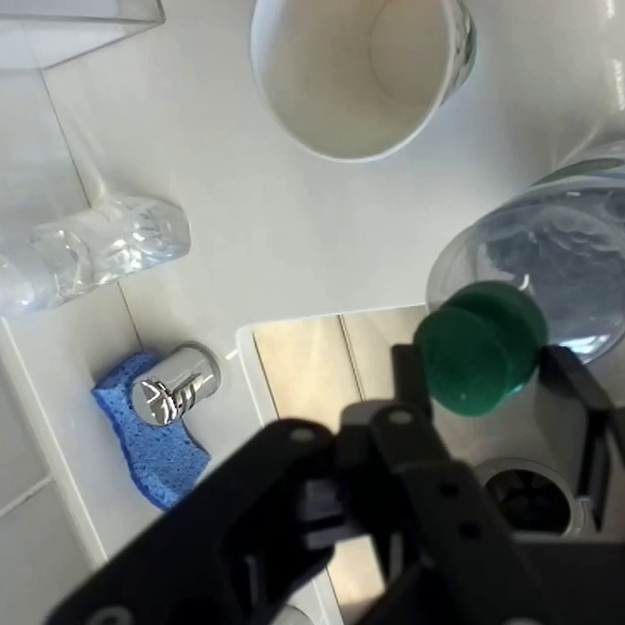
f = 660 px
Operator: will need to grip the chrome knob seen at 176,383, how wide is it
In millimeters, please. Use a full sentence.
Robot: The true width of the chrome knob seen at 176,383 is 41 millimeters.
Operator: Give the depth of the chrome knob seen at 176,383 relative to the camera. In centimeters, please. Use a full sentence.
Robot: Measured from the camera, the chrome knob seen at 176,383 is 47.4 centimeters away.
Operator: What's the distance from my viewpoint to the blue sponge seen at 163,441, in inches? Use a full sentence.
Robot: The blue sponge seen at 163,441 sits 19.8 inches from the camera.
